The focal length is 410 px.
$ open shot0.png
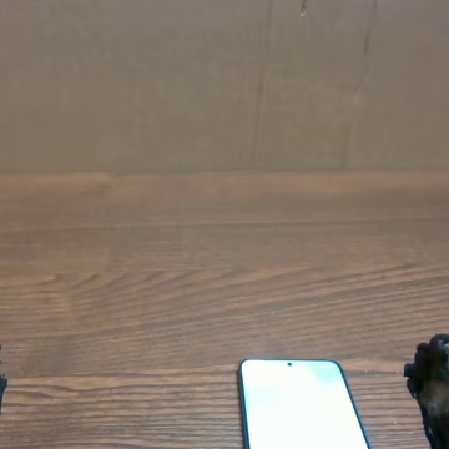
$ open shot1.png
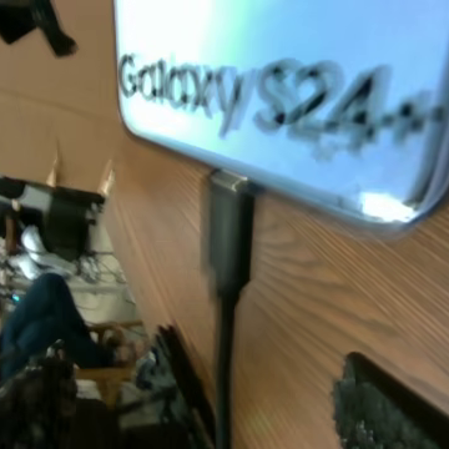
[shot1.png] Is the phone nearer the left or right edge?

Right.

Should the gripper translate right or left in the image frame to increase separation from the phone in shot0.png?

Left.

